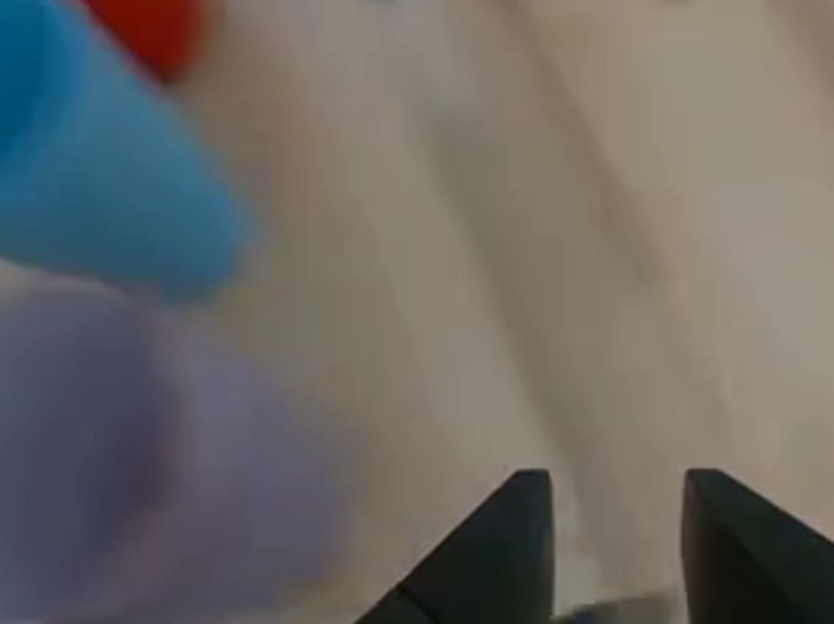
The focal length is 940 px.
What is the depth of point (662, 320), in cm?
44.4
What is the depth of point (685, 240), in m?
0.454
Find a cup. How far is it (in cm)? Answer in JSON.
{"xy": [15, 179], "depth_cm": 24.7}
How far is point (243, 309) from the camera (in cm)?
33.1
